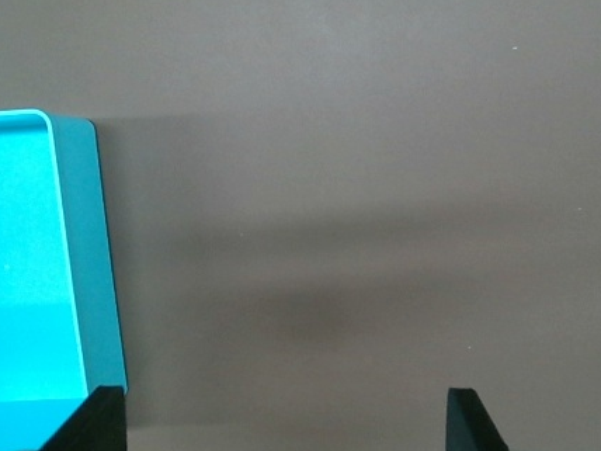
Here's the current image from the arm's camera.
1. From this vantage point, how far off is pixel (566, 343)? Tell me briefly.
Pixel (566, 343) sits about 56.7 centimeters away.
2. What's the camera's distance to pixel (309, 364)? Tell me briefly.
Maybe 59.3 centimeters.
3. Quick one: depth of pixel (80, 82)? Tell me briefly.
Maybe 54.5 centimeters.
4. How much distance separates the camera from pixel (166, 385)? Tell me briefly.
I'd say 61.0 centimeters.
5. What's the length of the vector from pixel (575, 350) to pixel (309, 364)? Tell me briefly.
Just about 28.1 centimeters.
